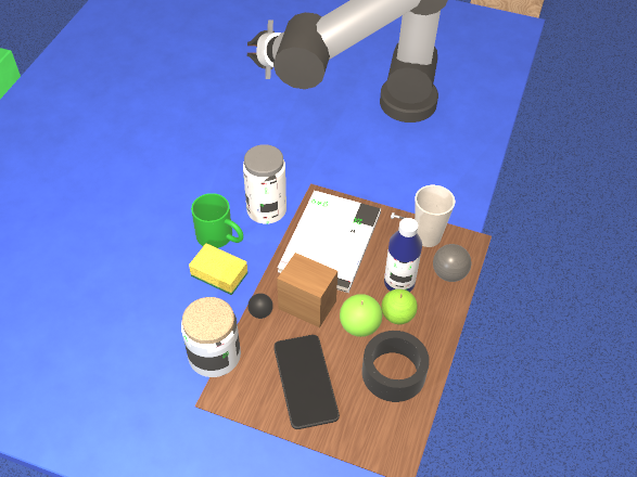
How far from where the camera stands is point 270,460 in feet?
3.979

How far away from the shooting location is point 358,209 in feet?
4.937

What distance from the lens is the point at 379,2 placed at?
1419 mm

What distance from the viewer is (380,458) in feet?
3.986

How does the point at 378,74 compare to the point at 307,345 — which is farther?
the point at 378,74

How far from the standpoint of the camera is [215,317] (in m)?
1.231

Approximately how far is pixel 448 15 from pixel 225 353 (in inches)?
42.08

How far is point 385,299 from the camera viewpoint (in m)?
1.340

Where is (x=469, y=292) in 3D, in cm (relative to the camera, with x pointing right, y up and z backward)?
(26.5, -9.4, -140.8)

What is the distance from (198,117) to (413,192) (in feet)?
1.586

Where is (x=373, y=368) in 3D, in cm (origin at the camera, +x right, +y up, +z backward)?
(8.7, -20.4, -125.7)

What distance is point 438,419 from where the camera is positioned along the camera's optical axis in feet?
6.430

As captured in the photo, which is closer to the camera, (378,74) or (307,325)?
(307,325)

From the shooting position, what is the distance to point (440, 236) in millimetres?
1451

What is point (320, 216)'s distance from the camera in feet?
4.900

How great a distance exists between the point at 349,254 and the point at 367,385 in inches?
10.28

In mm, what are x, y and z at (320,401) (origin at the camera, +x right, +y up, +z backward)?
(3, -258, -1263)

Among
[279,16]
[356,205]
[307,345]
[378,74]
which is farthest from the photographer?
[279,16]

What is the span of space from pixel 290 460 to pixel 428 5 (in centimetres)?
83.4

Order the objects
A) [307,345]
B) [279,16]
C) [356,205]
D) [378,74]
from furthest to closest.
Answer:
[279,16] > [378,74] > [356,205] > [307,345]

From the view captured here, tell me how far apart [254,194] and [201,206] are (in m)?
0.103

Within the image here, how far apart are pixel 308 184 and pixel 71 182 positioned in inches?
18.27
